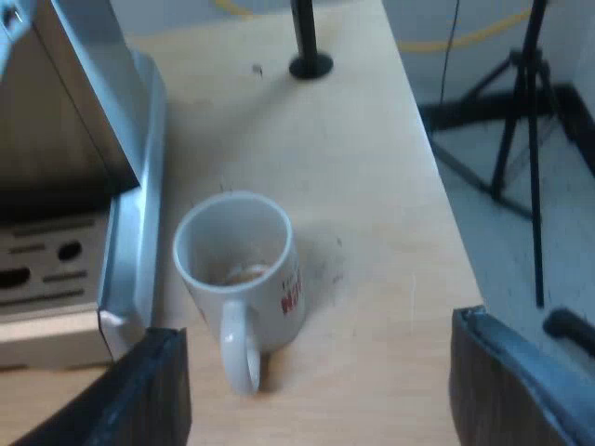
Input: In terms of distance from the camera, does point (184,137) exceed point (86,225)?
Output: Yes.
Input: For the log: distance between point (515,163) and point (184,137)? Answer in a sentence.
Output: The segment joining point (515,163) and point (184,137) has a length of 1119mm.
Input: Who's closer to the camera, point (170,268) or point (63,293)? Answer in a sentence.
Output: The nearer to the camera, of point (170,268) and point (63,293), is point (63,293).
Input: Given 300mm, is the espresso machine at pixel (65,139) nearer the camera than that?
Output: No.
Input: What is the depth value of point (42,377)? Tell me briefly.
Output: The image puts point (42,377) at a depth of 445mm.
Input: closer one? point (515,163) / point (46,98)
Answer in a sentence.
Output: When point (515,163) and point (46,98) are compared by distance to the camera, the closer is point (46,98).
